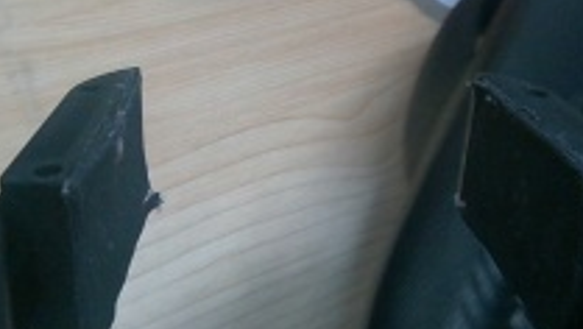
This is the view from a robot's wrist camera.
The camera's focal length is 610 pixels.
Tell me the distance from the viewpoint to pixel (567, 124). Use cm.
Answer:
About 8.7 cm
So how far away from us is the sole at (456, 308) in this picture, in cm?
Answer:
About 14.9 cm
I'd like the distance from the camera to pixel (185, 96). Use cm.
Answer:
About 25.6 cm
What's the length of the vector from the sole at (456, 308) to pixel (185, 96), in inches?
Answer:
About 5.9 in
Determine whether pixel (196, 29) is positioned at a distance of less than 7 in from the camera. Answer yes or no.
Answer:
No
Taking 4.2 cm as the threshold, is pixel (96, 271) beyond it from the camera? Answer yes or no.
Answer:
Yes
